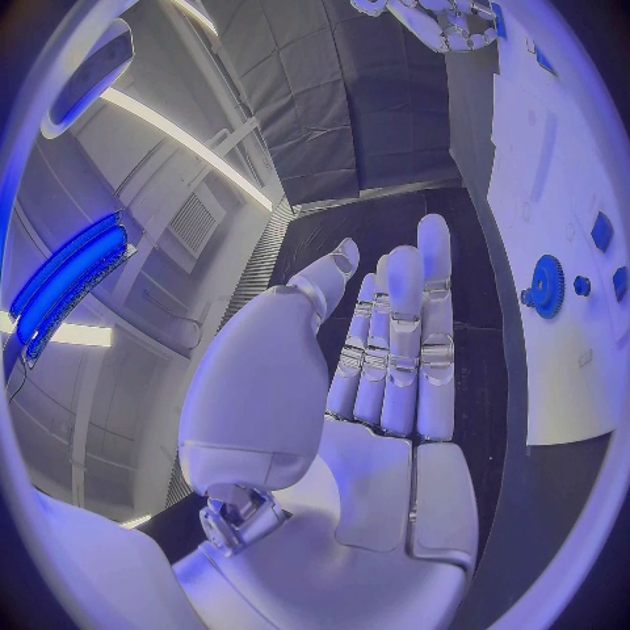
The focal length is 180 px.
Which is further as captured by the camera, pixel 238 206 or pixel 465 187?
pixel 238 206

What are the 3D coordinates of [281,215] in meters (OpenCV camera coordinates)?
(-0.377, -0.830, 1.698)

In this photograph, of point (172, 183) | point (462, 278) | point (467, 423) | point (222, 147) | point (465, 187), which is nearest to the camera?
point (467, 423)

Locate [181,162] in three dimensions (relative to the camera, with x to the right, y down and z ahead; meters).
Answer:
(-1.433, -1.299, 1.274)

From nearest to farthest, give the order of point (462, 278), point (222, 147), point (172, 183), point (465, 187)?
point (462, 278) < point (465, 187) < point (172, 183) < point (222, 147)

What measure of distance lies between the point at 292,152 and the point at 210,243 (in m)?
1.173

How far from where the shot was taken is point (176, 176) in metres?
1.257

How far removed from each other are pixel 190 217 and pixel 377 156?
1.824 metres

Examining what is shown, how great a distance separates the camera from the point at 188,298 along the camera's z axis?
1541 millimetres

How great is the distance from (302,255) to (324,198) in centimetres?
51.8

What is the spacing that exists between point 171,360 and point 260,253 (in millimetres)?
1256

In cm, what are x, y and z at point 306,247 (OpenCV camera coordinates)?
(-8.7, -41.4, 128.8)

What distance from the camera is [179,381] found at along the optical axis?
1.439 meters

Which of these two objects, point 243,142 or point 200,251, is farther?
point 243,142

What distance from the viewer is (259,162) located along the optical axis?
215.5 centimetres

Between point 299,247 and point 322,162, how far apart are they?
22.43 inches

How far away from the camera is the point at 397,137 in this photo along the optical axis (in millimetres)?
949

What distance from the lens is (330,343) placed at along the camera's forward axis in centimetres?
89.7

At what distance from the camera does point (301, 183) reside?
1336 millimetres

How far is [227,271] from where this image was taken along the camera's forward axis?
1798mm

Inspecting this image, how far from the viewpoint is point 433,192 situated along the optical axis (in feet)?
3.551

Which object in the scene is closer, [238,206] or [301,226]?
[301,226]

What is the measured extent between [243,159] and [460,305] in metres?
2.804
